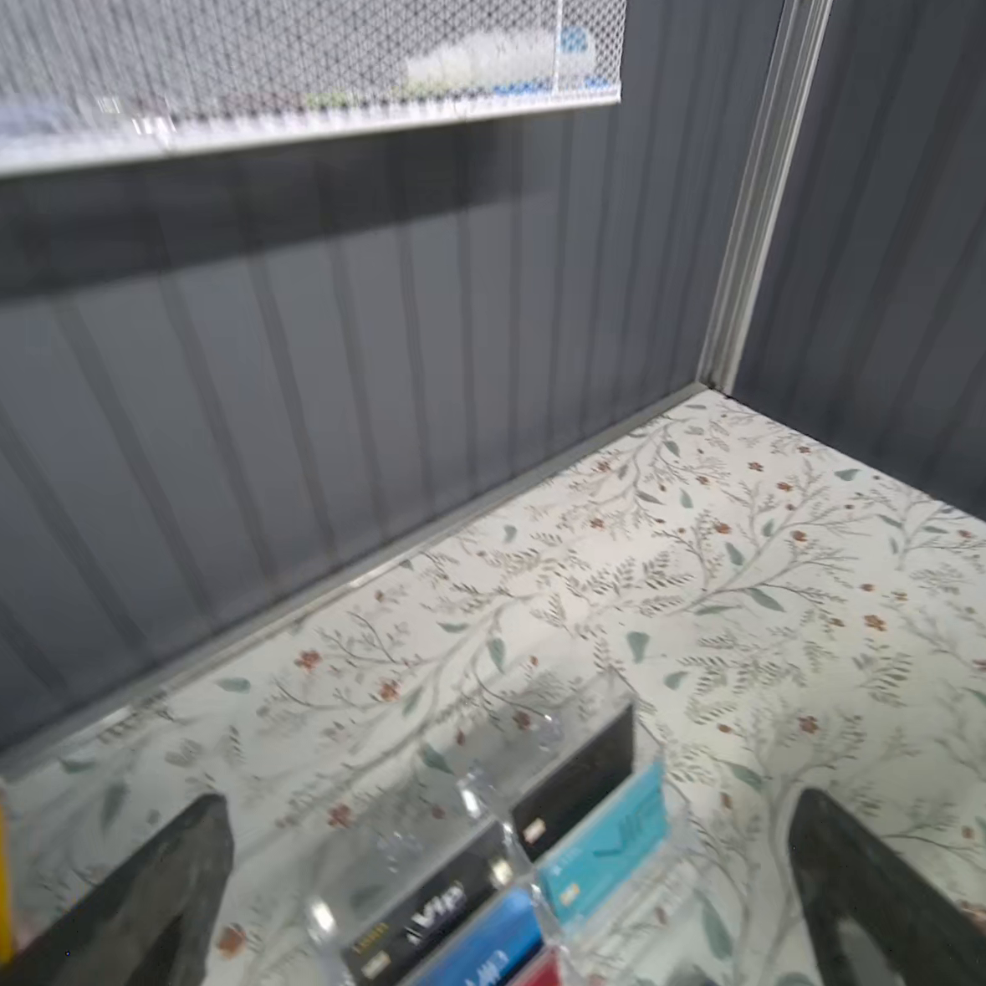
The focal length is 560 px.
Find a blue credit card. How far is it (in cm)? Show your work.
Pixel: (598, 854)
Edge pixels: (550, 904), (662, 792)
Span in pixels = sqrt((662 - 550)^2 + (904 - 792)^2) = 158 px
True span: about 8.5 cm
Depth = focal length * true span / span in pixels = 560 * 8.5 / 158 = 30.1 cm
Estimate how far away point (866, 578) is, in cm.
52.7
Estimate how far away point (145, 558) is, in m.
0.434
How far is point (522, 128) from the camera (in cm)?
45.8
